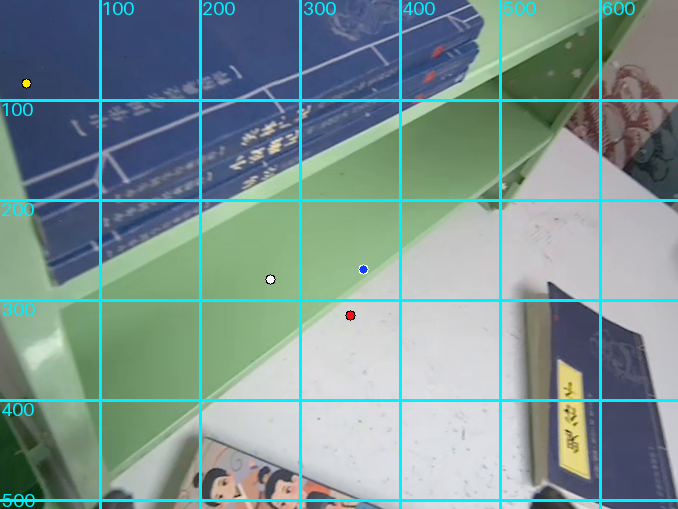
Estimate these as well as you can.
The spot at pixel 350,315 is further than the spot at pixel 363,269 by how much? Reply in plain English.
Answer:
12.3 cm, approximately.
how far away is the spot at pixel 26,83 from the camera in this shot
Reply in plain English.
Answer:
I'd say 11.4 cm.
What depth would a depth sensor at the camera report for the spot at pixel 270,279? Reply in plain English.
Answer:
Depth: 32.3 cm.
